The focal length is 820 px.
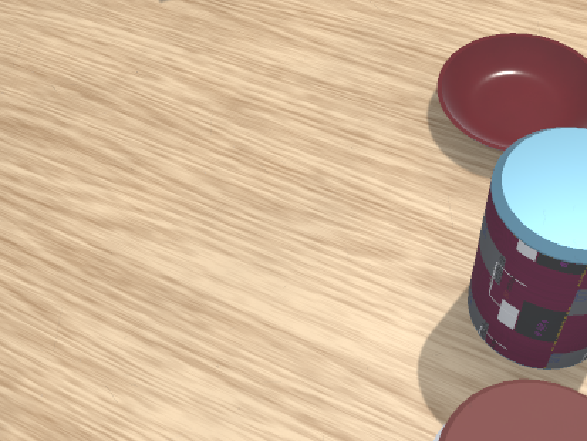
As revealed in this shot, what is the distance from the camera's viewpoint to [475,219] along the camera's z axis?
18.99 inches

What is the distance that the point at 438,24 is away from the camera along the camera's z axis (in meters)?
0.578

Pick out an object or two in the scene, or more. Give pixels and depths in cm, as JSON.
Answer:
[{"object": "bowl", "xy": [519, 88], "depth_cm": 53.3}, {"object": "can", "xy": [562, 243], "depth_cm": 34.0}]

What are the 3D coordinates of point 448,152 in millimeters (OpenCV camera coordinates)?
(96, -42, 512)

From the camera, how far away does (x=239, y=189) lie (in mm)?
507

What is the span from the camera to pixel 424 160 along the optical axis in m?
0.510

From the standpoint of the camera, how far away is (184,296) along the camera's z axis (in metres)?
0.466

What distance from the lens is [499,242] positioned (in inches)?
14.40

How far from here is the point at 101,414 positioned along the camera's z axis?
42.9 cm

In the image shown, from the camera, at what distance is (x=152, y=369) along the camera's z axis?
1.449 feet
